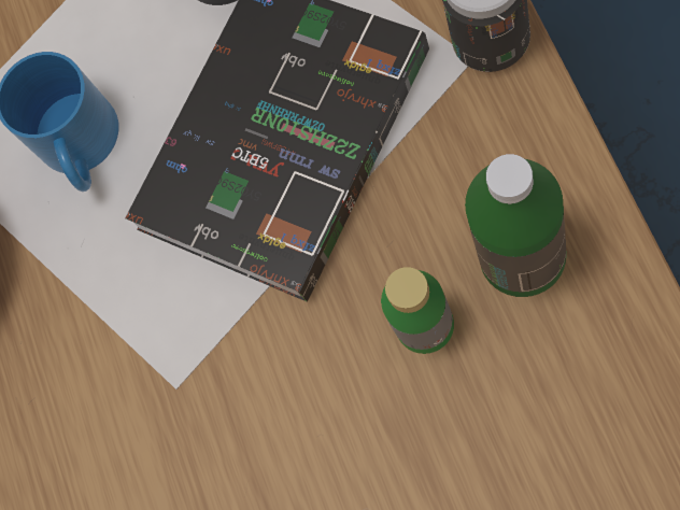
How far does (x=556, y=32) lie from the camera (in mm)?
1962

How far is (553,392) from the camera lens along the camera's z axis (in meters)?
0.962

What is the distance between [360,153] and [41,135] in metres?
0.257

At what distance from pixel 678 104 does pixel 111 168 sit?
3.526 ft

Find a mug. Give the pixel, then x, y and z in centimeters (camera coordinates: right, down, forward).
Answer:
(47,104), at (-25.6, -13.2, 110.8)

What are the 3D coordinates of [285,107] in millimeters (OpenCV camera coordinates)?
(-45, -121, 1040)

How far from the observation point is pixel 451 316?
97.1cm

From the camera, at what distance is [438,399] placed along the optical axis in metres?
0.976

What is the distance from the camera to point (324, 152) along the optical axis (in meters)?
1.021

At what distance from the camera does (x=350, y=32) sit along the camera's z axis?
1.049 m

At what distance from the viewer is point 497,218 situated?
0.860 m

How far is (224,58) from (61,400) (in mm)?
314

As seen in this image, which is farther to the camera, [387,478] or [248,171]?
[248,171]

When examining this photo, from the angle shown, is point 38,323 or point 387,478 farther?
point 38,323

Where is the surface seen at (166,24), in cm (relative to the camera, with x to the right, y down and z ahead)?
(-15.4, -20.4, 112.0)

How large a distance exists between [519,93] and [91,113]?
1.151 feet

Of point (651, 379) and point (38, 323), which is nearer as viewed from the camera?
point (651, 379)

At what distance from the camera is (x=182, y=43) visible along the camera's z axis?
1.111 m

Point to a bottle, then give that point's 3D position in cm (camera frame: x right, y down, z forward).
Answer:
[518,225], at (12.0, -2.0, 86.0)

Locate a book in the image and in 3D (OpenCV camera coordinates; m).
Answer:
(280, 137), at (-0.049, -0.096, 1.033)
